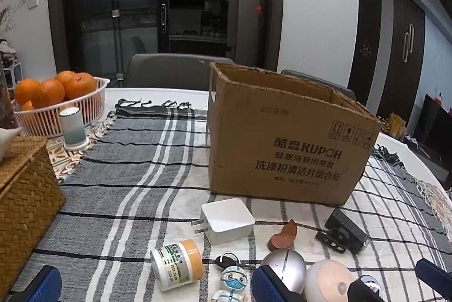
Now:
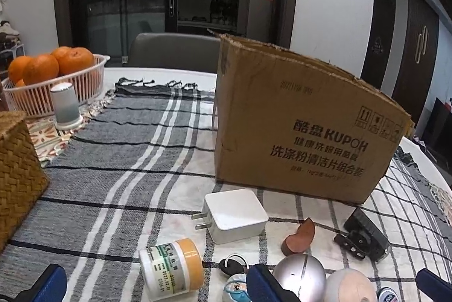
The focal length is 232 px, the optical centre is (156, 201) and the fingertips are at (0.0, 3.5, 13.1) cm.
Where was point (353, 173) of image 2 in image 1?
[330, 179]
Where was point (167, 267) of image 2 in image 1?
[175, 261]
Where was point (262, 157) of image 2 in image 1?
[248, 170]
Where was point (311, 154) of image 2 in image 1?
[291, 165]
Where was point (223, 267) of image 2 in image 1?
[219, 262]
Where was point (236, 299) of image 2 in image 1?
[230, 286]
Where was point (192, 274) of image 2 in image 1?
[194, 268]
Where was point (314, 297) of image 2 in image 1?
[296, 284]
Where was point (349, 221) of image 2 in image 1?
[329, 220]
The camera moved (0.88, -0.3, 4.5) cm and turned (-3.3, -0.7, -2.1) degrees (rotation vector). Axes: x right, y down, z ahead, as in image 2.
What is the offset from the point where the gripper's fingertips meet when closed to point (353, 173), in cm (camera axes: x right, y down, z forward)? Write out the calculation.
Same point in image 1: (330, 179)
Lens distortion: too large to triangulate
Estimated depth ≈ 20.1 cm
Right of the camera ≈ 23.6 cm
Down from the camera ≈ -3.3 cm
From the fingertips = (right, down, depth) - fingertips = (23.6, -3.3, 20.1) - (0.0, 3.5, 13.1) = (23.6, -6.8, 7.0) cm
Is that point where the fingertips would close? no
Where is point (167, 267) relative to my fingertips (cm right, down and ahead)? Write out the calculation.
Same point in image 1: (175, 261)
Lens distortion: small
Corrected for the turn = (175, 261) rotated by (3.3, 0.7, 2.1) degrees = (176, 248)
Parallax in y = 248 - 267 = -19 px
Pixels from centre = 248 - 201 = 47 px
Depth = (focal length · move down - pixels from centre · move ahead) / parallax = (232 · (-0.3) - 47 · 4.5) / (-19) = (-69.6 - 211.5) / (-19) = -281.1 / (-19) = 14.8 cm
Right of the camera = (x - centre x) · depth / focal length = (167 - 156) · 14.8 / 232 = 0.7 cm
Down from the camera = (y - centre y) · depth / focal length = (267 - 201) · 14.8 / 232 = 4.2 cm
From the fingertips = (right, down, depth) - fingertips = (0.7, 4.2, 14.8) - (0.0, 3.5, 13.1) = (0.7, 0.7, 1.7) cm
Is that point where the fingertips would close? maybe
